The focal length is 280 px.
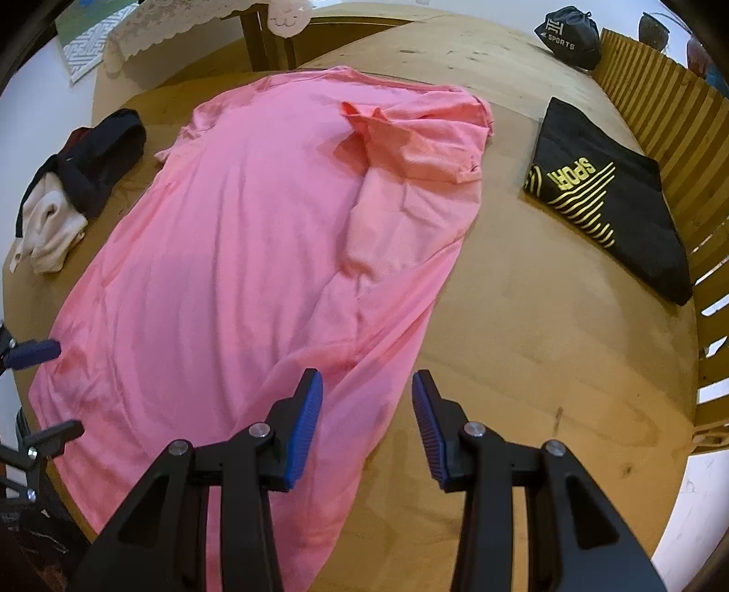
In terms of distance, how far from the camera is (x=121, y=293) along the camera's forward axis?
186 millimetres

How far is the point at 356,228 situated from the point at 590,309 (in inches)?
7.74

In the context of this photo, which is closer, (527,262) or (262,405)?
(262,405)

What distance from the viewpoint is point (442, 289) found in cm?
18.2

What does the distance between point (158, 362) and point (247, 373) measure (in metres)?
0.078

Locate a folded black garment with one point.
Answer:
(609, 204)

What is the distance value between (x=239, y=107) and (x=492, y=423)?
0.451 metres

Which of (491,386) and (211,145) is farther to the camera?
(211,145)

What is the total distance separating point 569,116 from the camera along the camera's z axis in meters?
0.261

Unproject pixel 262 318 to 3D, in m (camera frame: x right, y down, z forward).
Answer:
(-0.066, 0.014, 0.175)

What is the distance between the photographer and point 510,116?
291 mm

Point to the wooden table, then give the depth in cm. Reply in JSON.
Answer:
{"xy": [526, 318], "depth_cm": 17.2}

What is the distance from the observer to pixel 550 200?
0.691ft

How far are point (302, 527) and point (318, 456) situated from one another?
0.047m

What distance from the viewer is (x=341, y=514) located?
0.396ft

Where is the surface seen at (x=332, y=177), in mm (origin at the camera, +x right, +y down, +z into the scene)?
(-27, -102, 228)

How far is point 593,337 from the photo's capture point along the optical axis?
0.165 meters

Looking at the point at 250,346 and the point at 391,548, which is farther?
the point at 250,346

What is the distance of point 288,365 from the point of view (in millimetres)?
150
